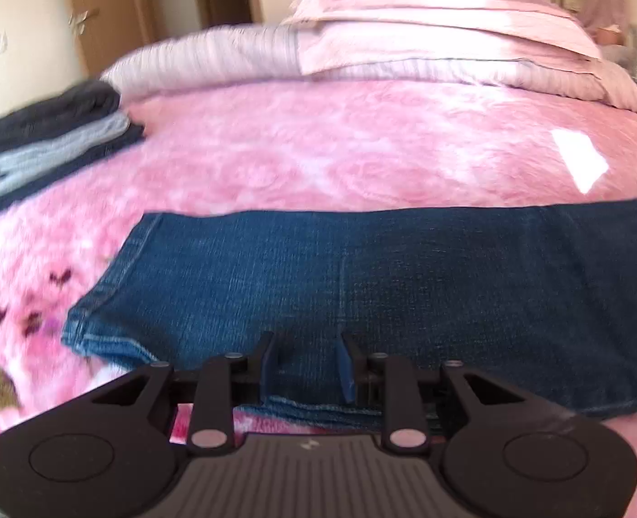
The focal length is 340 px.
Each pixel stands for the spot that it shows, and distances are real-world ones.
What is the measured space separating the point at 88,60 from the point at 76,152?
5.245 feet

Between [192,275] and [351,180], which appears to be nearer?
[192,275]

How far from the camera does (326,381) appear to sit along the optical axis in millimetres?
145

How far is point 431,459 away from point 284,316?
128mm

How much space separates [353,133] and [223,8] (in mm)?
3668

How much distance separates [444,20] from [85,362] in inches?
31.79

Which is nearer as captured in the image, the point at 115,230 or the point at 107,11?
the point at 115,230

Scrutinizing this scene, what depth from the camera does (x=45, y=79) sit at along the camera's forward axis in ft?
3.853

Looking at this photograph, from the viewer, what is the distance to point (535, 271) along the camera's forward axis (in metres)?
0.177

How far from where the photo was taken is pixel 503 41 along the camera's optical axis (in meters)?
0.562

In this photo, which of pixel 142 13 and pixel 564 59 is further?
pixel 142 13

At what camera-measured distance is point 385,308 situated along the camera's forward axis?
174mm

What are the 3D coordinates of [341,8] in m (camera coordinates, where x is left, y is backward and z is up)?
(-0.052, -0.575, 0.528)

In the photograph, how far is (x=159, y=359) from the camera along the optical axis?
0.146 m

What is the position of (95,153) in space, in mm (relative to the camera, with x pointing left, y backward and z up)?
(352, -433, 168)

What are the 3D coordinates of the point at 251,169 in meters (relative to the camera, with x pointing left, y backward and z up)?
(0.073, -0.357, 0.098)

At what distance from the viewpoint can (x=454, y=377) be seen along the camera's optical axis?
0.279 feet

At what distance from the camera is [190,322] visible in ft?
0.571

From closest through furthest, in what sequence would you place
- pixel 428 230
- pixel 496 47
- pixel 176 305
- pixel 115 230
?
pixel 176 305
pixel 428 230
pixel 115 230
pixel 496 47

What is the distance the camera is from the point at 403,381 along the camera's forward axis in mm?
85

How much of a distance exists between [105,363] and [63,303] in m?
0.086

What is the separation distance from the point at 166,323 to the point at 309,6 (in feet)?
2.336

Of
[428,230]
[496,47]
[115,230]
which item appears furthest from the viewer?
[496,47]
